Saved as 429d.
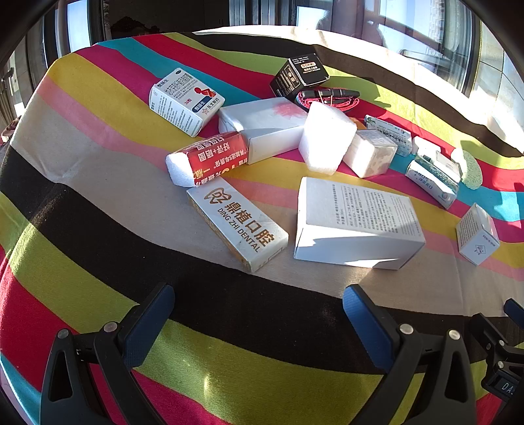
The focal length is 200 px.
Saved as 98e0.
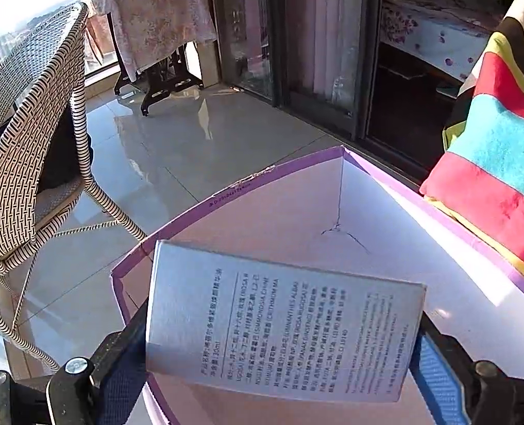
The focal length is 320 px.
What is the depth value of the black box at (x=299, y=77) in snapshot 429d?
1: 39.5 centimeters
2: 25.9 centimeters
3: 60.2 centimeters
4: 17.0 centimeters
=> 4: 17.0 centimeters
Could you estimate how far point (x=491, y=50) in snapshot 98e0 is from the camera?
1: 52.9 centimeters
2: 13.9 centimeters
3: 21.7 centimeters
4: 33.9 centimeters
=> 3: 21.7 centimeters
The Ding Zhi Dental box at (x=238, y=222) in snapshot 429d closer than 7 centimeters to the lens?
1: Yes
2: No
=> 2: No
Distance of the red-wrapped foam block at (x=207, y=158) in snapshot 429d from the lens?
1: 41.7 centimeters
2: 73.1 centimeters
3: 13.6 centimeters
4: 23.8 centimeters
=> 3: 13.6 centimeters
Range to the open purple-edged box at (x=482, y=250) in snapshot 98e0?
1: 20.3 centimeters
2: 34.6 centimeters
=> 1: 20.3 centimeters
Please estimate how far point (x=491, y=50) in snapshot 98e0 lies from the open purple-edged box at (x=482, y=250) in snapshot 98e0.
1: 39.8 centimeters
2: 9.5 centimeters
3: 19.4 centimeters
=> 3: 19.4 centimeters
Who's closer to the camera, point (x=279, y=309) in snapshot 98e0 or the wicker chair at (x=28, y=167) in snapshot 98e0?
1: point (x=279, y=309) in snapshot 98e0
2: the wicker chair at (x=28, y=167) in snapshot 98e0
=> 1: point (x=279, y=309) in snapshot 98e0
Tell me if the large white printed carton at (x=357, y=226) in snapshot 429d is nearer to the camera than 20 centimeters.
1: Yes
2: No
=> 1: Yes
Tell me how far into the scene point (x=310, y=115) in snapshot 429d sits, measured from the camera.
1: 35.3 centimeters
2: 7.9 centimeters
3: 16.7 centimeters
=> 3: 16.7 centimeters
